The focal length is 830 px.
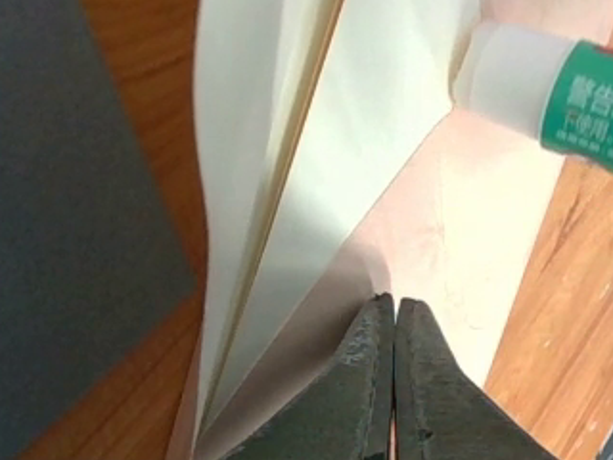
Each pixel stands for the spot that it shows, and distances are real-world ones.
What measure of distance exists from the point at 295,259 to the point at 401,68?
0.111ft

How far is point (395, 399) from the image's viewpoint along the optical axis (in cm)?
10.0

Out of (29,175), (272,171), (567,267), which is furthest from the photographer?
(567,267)

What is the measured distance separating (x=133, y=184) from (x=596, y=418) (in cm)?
30.5

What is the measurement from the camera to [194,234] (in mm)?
106

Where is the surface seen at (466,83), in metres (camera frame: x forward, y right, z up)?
(0.138, 0.027, 0.025)

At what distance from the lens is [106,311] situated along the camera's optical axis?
3.91 inches

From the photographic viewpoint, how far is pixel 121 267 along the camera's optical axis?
0.098m

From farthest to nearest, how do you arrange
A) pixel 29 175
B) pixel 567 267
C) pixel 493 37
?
pixel 567 267
pixel 493 37
pixel 29 175

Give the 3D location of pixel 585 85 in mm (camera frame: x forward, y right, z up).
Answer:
(124, 43, 23)

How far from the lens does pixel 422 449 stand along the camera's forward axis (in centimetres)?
8.2

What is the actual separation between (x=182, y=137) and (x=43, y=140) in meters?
0.019

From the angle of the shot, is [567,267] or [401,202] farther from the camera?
[567,267]

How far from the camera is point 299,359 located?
0.137 m

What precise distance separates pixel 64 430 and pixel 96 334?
1.2 cm

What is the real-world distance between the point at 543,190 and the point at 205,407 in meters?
0.108

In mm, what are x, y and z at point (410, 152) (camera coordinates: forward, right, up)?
(139, 18, 13)

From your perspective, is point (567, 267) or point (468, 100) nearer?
point (468, 100)

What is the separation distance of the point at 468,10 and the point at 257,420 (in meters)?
0.076

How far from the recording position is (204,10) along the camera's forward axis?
0.094m

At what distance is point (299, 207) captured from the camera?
0.121 meters

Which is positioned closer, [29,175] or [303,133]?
[29,175]

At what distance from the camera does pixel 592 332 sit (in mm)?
289
